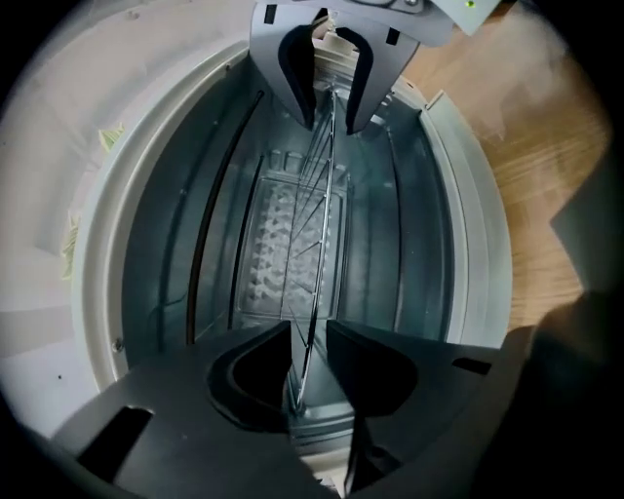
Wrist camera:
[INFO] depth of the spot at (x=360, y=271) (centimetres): 25.1
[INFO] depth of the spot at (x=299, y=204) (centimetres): 31.5
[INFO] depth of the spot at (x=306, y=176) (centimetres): 30.8
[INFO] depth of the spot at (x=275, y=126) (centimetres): 17.8
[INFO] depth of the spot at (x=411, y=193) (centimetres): 14.8
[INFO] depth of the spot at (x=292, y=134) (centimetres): 19.5
